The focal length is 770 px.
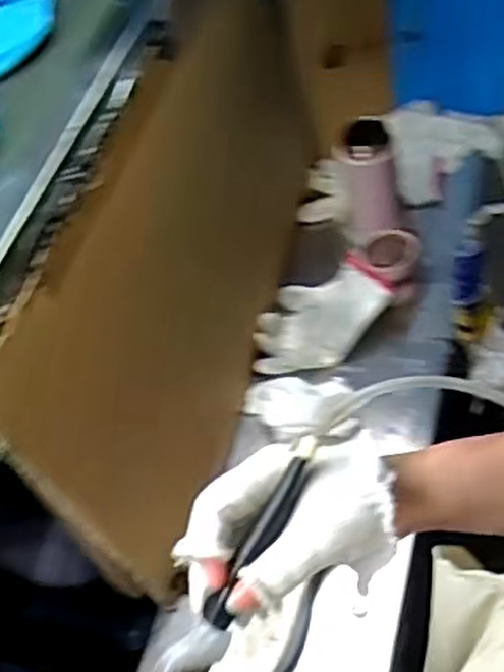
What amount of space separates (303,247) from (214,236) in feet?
0.57

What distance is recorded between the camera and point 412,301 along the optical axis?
38.18 inches

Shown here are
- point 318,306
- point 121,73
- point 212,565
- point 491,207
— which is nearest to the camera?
point 212,565

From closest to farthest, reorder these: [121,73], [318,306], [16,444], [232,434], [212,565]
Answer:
1. [212,565]
2. [16,444]
3. [121,73]
4. [232,434]
5. [318,306]

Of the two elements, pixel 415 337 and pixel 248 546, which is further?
pixel 415 337

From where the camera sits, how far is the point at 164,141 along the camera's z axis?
853mm

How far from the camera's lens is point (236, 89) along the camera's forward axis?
945 mm

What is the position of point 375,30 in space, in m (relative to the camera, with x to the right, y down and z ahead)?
(0.164, -0.410, 1.100)

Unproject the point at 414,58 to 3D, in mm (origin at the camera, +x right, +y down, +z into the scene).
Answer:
(232, -396, 1175)

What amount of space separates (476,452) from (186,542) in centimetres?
16.0

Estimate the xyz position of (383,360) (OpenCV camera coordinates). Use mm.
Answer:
(155, 31, 938)

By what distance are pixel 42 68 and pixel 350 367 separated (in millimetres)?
484

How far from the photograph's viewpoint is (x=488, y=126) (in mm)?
1171

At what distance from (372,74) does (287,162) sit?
185 millimetres

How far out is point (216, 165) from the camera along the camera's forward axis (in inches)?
37.22

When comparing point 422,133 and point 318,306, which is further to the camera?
point 422,133

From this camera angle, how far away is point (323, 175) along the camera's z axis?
1.17m

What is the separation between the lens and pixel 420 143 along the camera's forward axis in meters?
1.13

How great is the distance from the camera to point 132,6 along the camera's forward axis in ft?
2.41

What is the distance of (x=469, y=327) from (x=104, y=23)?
50.4cm

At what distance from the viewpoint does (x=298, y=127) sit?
1.10m

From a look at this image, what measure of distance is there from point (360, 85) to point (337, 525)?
90.3 centimetres
